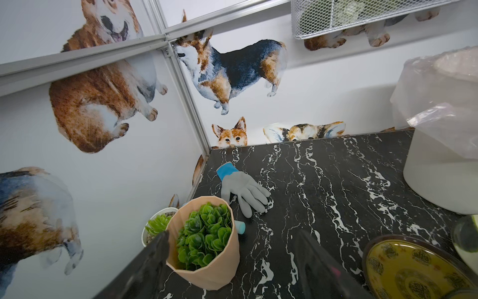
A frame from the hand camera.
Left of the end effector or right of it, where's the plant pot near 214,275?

The answer is left.

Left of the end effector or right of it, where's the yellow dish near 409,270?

The answer is right.

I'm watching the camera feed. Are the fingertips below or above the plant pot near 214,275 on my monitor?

In the image, the fingertips are above the plant pot near 214,275.

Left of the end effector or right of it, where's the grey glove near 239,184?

The answer is right.

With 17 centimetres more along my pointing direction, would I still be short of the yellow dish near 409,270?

no

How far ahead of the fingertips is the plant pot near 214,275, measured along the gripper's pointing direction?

Around 9.5 centimetres to go.

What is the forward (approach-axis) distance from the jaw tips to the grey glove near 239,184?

Roughly 33.3 centimetres.

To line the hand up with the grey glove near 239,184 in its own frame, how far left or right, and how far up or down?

Move 1.8 centimetres right and 23.1 centimetres down.

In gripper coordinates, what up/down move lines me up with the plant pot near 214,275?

Move the gripper 21.8 centimetres down.

